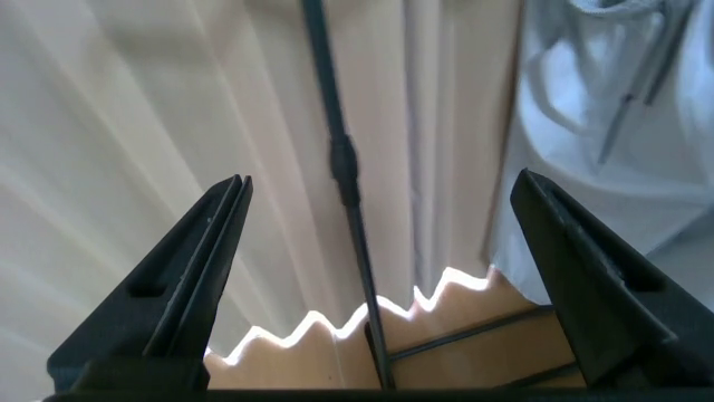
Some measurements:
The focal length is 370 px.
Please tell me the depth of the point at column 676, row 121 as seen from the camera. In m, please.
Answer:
Approx. 0.416 metres
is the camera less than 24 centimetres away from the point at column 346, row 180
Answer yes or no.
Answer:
No
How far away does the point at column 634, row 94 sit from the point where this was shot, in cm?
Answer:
Approx. 45.3 centimetres
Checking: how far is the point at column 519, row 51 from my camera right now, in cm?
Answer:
Approx. 62.0 centimetres
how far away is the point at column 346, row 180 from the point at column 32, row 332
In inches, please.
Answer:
Approx. 35.8 inches
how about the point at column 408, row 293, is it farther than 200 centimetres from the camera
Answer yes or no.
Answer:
No
